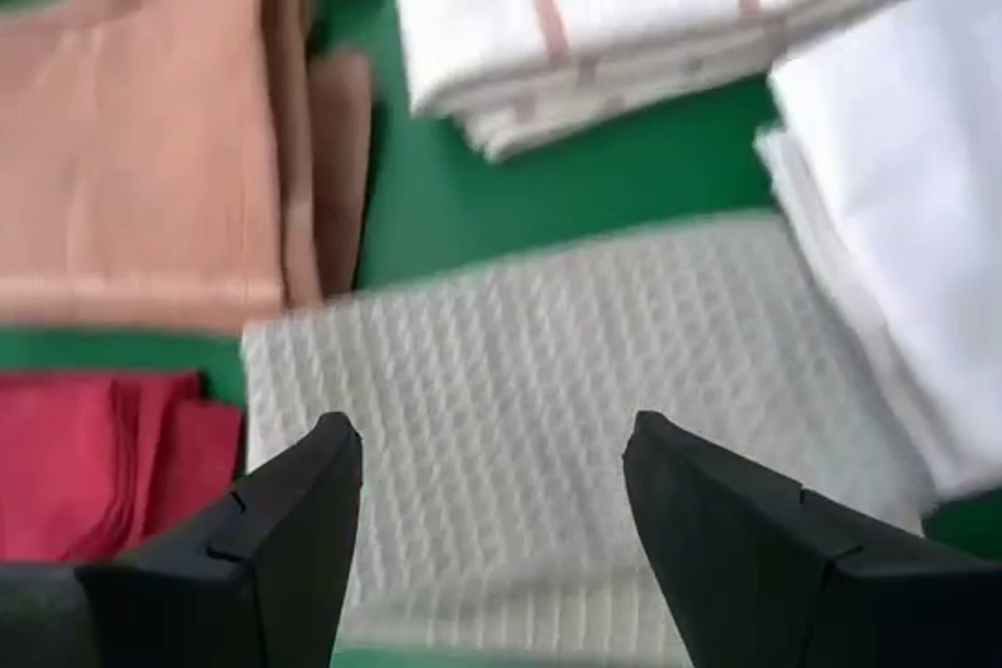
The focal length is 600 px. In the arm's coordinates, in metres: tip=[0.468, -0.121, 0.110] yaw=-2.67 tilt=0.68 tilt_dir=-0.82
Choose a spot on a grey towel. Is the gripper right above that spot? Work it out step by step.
Grey towel: at (581, 427)
Spot straight below the gripper: (527, 477)
Offset right in the image ≈ 0.016 m
Offset up in the image ≈ 0.014 m
Image right, in the arm's axes = (cos(yaw), sin(yaw)) = (cos(-2.67), sin(-2.67)) = (-0.891, -0.454)
Image up, in the arm's axes = (-sin(yaw), cos(yaw)) = (0.454, -0.891)
Move = offset right * image right + offset up * image up = 0.016 * (-0.891, -0.454) + 0.014 * (0.454, -0.891) = (-0.008, -0.020) m
Goal = tip + move = (0.468, -0.121) + (-0.008, -0.020) = (0.460, -0.141) m
Length of the move = sqrt((-0.008)^2 + (-0.020)^2) = 0.022 m
Lined up (within 0.02 m)? 0.022 >= 0.02, so no
